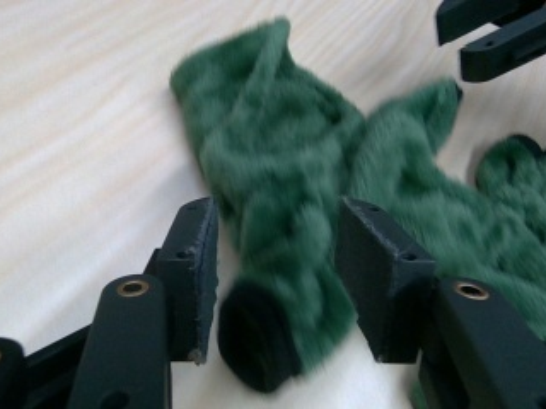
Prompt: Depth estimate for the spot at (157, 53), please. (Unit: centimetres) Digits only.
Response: 25.2

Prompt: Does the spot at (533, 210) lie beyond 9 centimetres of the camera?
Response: yes

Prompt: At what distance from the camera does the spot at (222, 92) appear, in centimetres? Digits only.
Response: 21.9

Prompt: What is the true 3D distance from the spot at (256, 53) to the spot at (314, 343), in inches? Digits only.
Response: 6.6

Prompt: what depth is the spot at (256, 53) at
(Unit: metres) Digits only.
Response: 0.224

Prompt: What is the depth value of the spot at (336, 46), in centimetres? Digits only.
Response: 30.2

